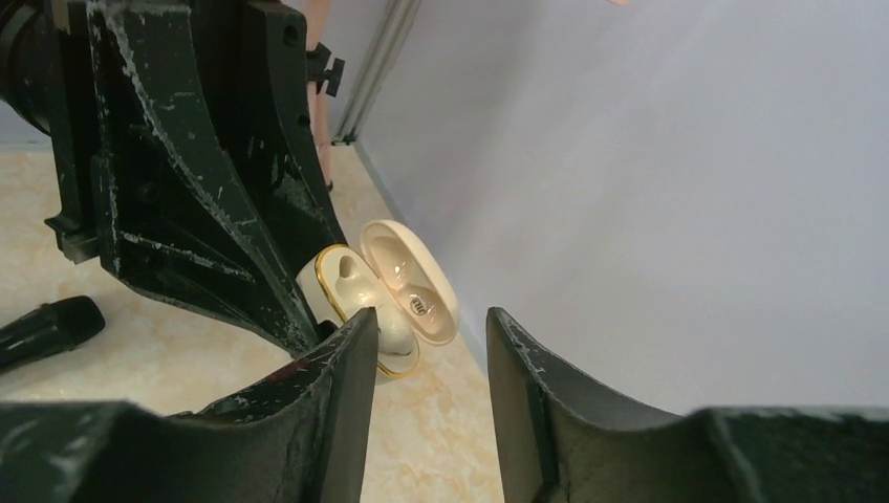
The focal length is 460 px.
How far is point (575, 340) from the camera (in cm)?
57.8
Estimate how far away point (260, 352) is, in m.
0.518
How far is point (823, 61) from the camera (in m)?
0.362
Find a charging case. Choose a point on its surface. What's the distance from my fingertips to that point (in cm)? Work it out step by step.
Where the fingertips would meet: pixel (432, 317), depth ≈ 14.9 cm
Charging case: pixel (390, 278), depth ≈ 17.0 cm
Forward = object depth - fingertip depth = 17.0 - 14.9 = 2.1 cm
Right of the fingertips ≈ -1.6 cm
Down from the fingertips ≈ -1.2 cm
Total distance = sqrt(forward^2 + right^2 + down^2) = sqrt(2.1^2 + (-1.6)^2 + (-1.2)^2) = 2.9 cm
